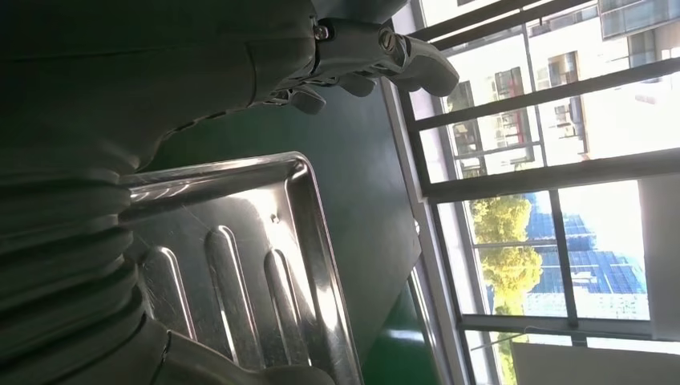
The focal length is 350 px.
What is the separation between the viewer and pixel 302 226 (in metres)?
0.289

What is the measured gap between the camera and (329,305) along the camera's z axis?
0.300m

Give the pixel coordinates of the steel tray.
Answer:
[240,265]

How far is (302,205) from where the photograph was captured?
287mm
